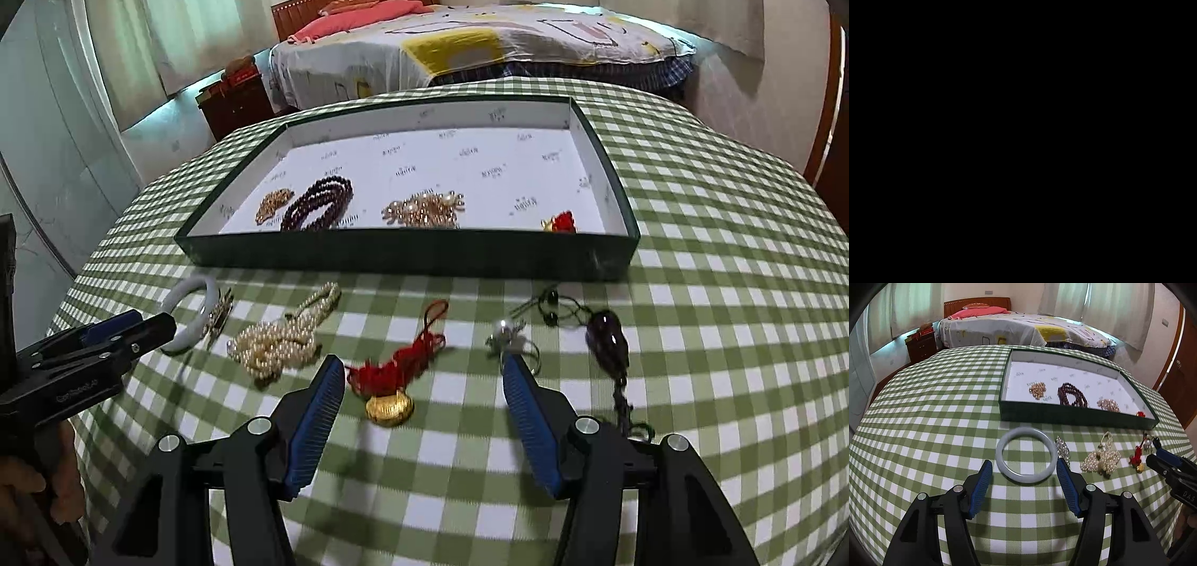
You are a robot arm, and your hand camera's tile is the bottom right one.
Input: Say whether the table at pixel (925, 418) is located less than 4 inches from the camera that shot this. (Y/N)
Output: N
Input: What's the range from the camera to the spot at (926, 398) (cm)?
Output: 19.8 centimeters
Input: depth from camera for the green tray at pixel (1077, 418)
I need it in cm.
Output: 17.3 centimeters
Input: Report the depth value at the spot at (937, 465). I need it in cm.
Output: 12.7 centimeters
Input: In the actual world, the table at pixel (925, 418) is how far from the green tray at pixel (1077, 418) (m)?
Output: 0.231 meters
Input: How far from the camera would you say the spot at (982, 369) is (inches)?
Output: 10.6 inches
